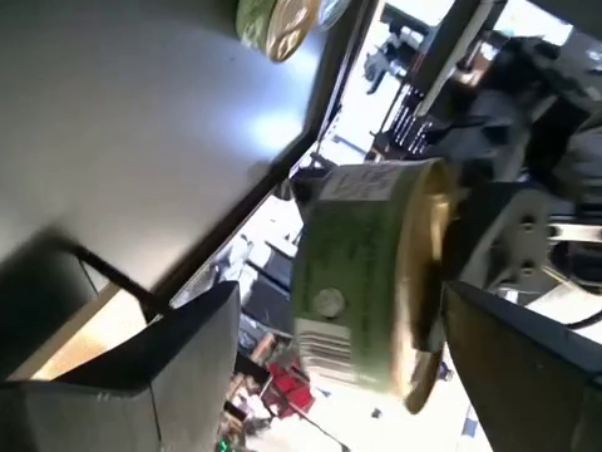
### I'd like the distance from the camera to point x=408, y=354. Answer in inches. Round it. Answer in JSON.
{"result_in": 6}

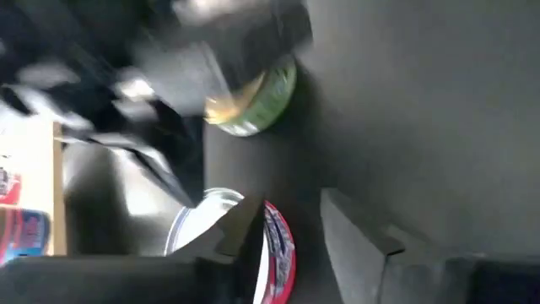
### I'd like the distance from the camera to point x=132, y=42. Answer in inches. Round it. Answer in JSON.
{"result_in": 4}

